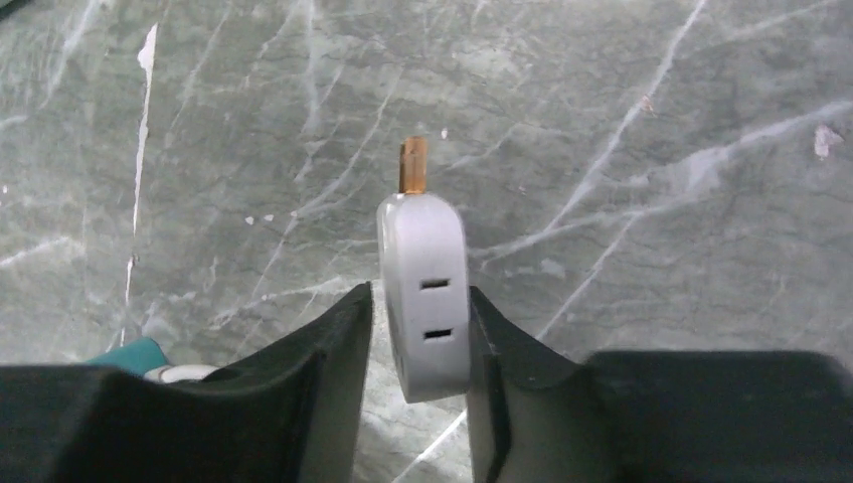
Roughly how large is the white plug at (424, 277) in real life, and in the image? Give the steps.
Physical size ~ 5.1 cm
Opposite edges: (419, 194), (432, 399)
Apparent size = sqrt((432 - 419)**2 + (399 - 194)**2) = 205 px
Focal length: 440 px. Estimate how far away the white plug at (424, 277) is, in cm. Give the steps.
Depth = focal length * physical size / apparent size = 440 * 5.1 / 205 = 10.9 cm
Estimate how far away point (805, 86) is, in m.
0.12
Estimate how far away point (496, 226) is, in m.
0.16
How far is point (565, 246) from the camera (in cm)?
15.2
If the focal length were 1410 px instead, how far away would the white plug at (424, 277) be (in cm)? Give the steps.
Depth = focal length * physical size / apparent size = 1410 * 5.1 / 205 = 35.1 cm
